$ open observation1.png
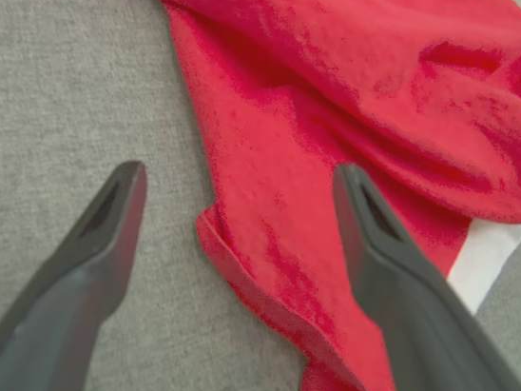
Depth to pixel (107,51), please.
Approximately 15.3 centimeters.

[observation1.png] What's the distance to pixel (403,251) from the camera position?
8.4 centimeters or so.

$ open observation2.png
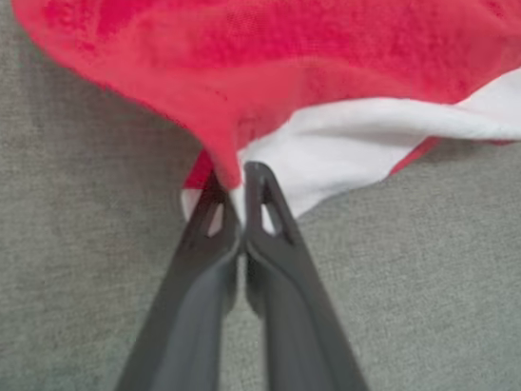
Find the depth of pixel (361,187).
That's 16.6 centimeters.

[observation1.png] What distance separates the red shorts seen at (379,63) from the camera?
Its depth is about 17.1 centimeters.

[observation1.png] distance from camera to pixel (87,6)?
Pixel (87,6) sits about 15.5 centimeters away.

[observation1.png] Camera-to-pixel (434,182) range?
About 19.8 centimeters.

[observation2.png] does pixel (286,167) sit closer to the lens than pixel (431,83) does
Yes

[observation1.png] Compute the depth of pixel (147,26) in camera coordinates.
Maybe 16.5 centimeters.

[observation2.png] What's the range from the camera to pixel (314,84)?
That's 13.9 centimeters.

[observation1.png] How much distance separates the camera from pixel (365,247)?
About 8.7 centimeters.

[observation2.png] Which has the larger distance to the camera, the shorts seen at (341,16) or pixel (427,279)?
Pixel (427,279) is further.

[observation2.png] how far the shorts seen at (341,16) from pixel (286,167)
approx 5.4 centimeters

